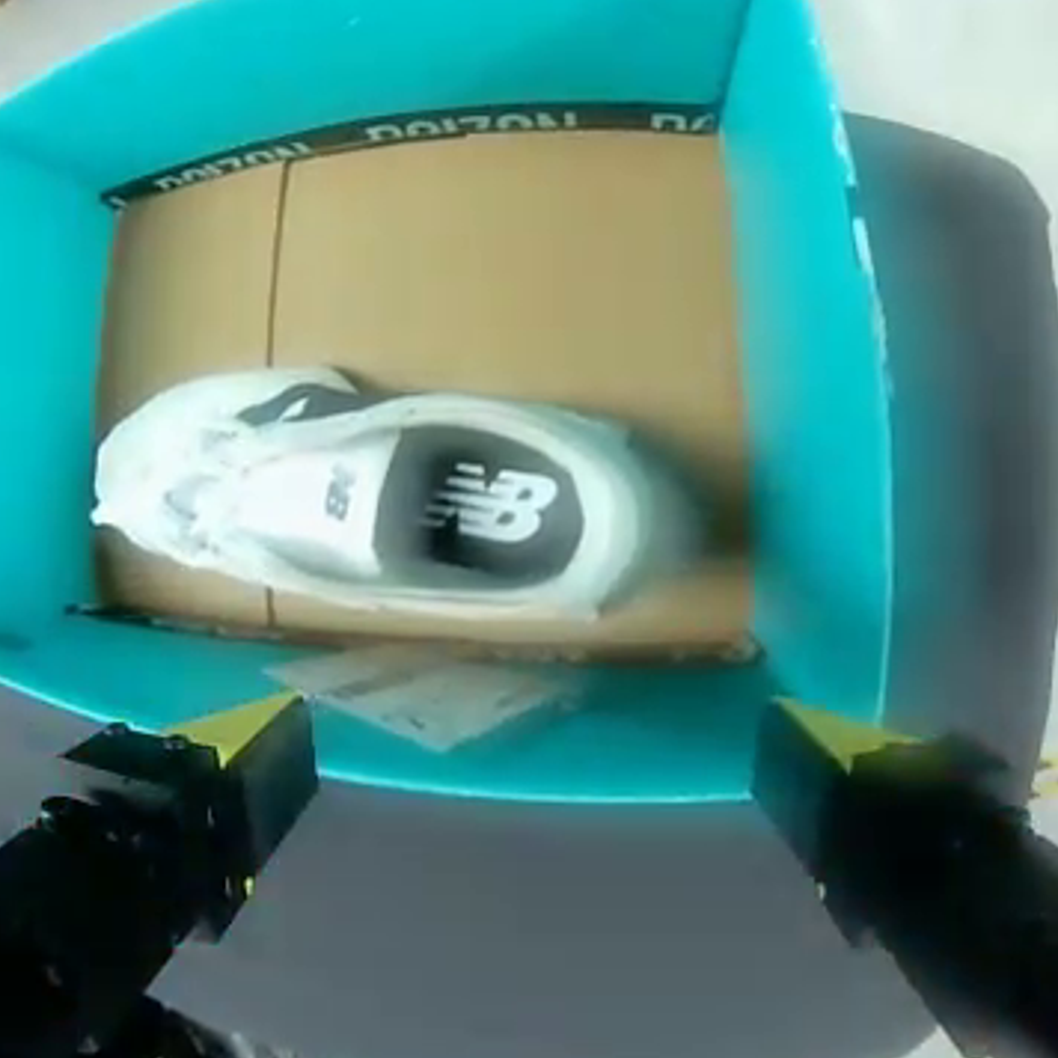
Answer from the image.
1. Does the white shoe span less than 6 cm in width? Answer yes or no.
No.
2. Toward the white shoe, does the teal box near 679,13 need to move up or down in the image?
down
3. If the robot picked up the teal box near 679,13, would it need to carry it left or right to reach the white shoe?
left
